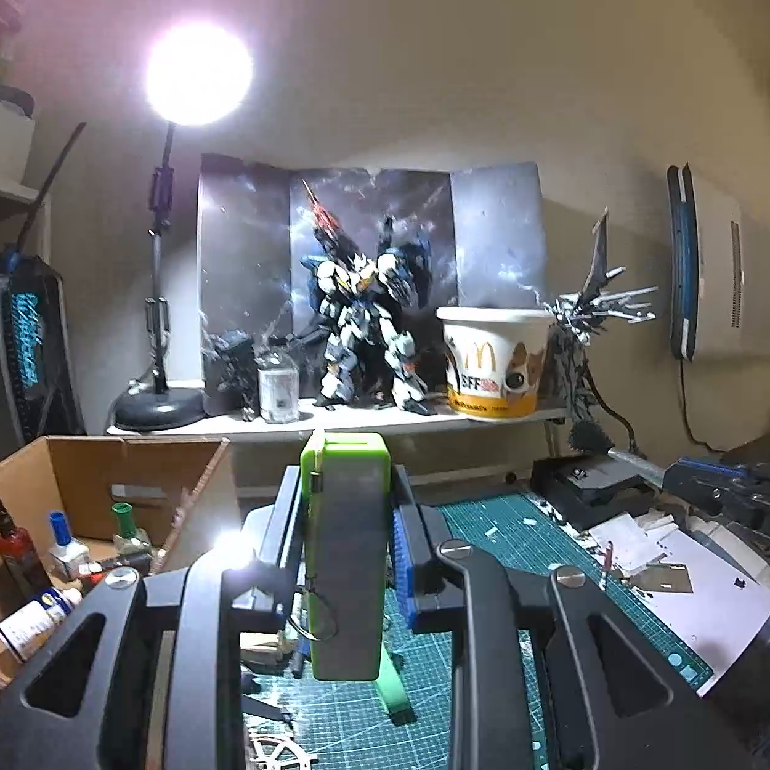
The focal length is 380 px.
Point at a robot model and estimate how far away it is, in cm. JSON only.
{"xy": [360, 295], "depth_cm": 50.5}
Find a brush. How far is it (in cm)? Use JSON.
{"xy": [586, 440], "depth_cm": 20.9}
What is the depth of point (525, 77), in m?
0.564
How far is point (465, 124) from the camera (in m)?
0.582
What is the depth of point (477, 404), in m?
0.488
